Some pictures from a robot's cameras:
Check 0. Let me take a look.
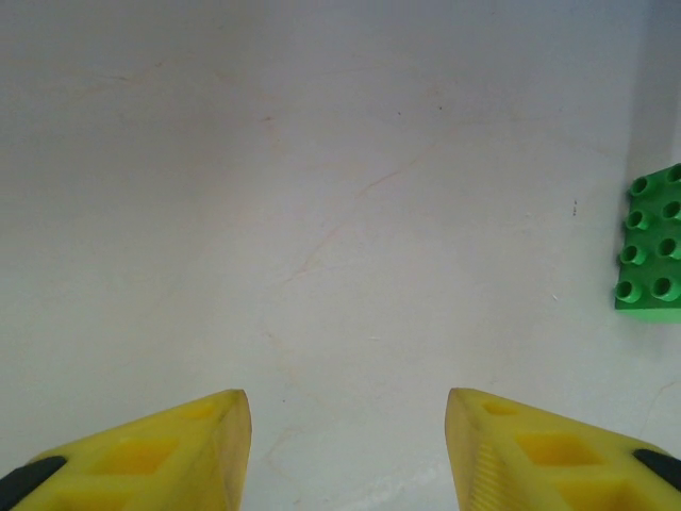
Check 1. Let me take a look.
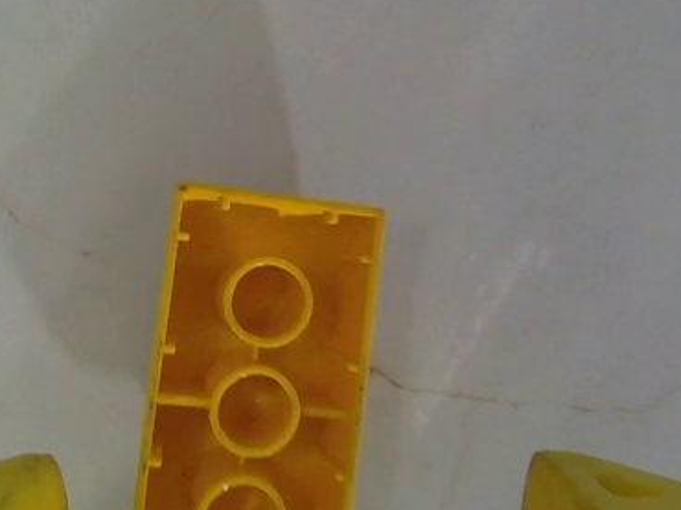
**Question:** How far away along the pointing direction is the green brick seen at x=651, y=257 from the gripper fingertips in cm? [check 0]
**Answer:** 8.3

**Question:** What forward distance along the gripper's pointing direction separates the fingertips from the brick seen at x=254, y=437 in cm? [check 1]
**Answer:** 1.3

